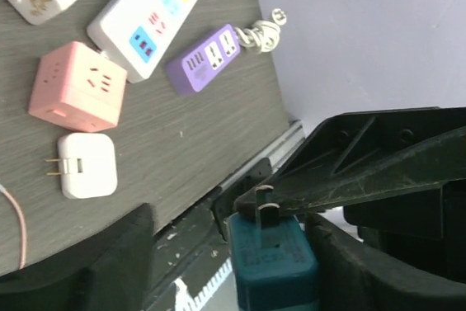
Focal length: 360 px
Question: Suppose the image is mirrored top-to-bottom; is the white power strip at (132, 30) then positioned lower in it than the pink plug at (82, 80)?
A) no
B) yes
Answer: B)

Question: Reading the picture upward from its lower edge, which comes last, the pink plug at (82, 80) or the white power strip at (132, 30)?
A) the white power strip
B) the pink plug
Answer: A)

